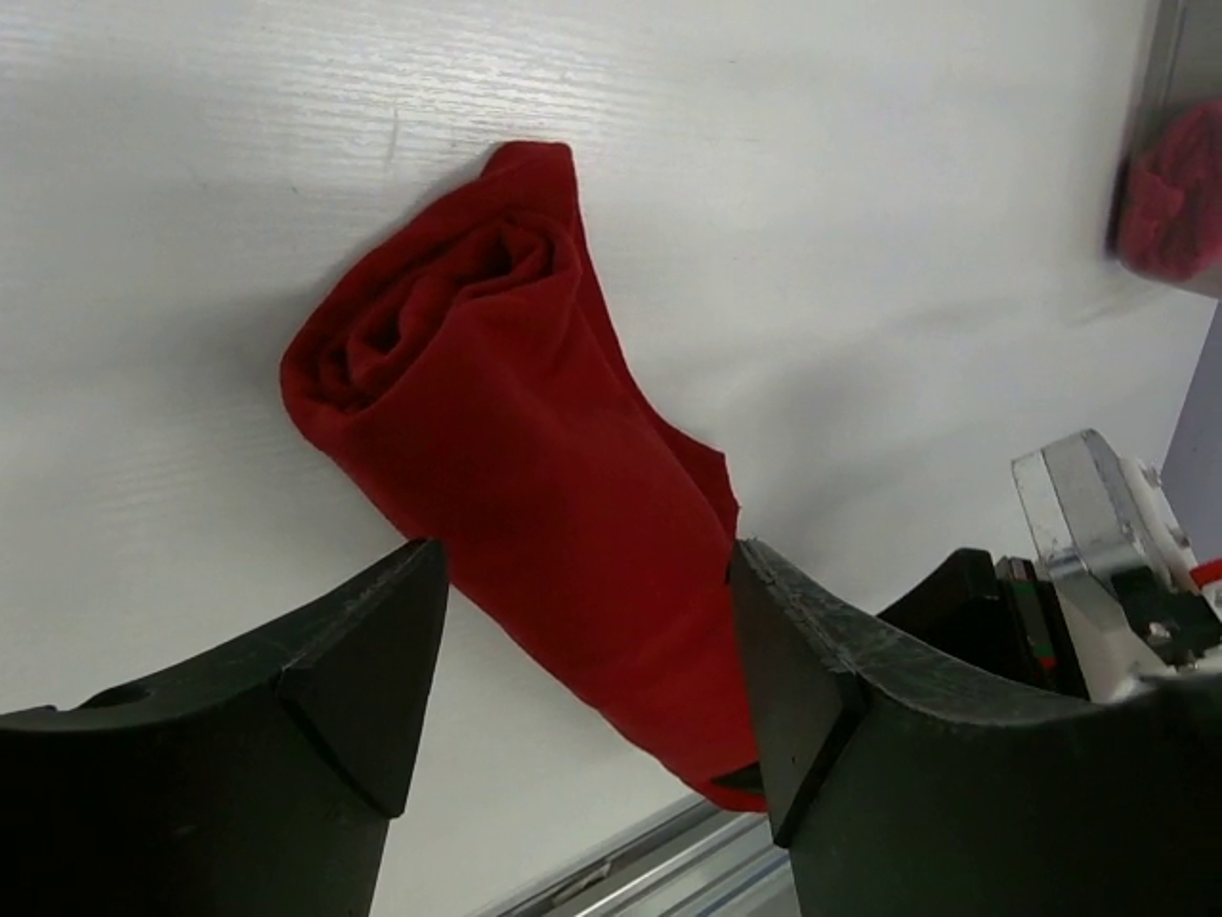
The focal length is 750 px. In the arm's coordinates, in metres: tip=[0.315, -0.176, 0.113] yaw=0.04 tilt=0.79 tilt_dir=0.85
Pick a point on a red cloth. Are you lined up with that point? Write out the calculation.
Red cloth: at (1173, 205)
Where the gripper would land if it went straight down: (458, 464)
Offset right in the picture ≈ 0.437 m
Offset up in the picture ≈ 0.062 m
Picture right, in the arm's axes = (cos(yaw), sin(yaw)) = (cos(0.04), sin(0.04)) = (0.999, 0.040)
Picture up, in the arm's axes = (-sin(yaw), cos(yaw)) = (-0.040, 0.999)
Move = offset right · picture right + offset up · picture up = 0.437 · (0.999, 0.040) + 0.062 · (-0.040, 0.999) = (0.434, 0.079) m
New position = tip + move = (0.315, -0.176) + (0.434, 0.079) = (0.749, -0.097) m
Length of the move = √(0.434² + 0.079²) = 0.441 m
Lined up (within 0.02 m)? 0.441 ≥ 0.02, so no
